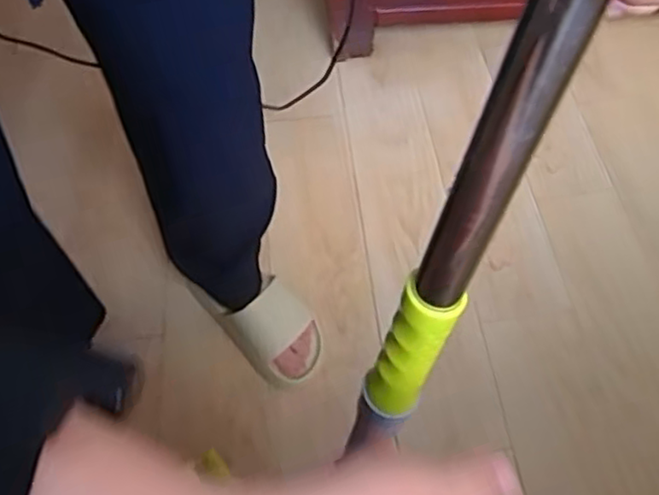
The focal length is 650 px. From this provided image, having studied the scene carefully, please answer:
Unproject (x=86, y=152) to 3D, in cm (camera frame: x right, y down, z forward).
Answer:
(-37.9, -16.0, 108.7)

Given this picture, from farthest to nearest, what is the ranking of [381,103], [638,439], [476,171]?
[381,103] > [638,439] > [476,171]

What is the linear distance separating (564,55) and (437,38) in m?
1.113

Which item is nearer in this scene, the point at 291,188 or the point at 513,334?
the point at 513,334

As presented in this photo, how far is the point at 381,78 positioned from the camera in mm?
1214

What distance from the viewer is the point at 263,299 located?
0.935 meters

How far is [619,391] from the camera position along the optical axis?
891 mm

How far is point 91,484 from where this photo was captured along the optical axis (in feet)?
0.594

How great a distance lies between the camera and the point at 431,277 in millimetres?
295

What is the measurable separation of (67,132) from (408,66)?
0.604 m

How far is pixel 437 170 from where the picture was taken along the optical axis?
1097 mm

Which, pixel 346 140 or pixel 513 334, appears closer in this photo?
pixel 513 334

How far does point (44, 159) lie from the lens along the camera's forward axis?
1081mm

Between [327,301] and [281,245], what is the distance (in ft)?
0.363

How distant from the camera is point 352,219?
1056mm

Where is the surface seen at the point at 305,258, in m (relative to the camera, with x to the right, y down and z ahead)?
(-0.029, 0.010, 1.000)

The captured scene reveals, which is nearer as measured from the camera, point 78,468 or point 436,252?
point 78,468

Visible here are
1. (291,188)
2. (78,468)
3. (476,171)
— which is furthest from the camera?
(291,188)

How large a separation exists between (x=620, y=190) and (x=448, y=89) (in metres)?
0.364

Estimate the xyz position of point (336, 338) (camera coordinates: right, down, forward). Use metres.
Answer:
(0.018, 0.121, 0.941)

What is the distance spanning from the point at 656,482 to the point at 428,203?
0.509 metres

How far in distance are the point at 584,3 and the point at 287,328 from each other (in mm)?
782

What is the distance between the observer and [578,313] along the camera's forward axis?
94.8 centimetres
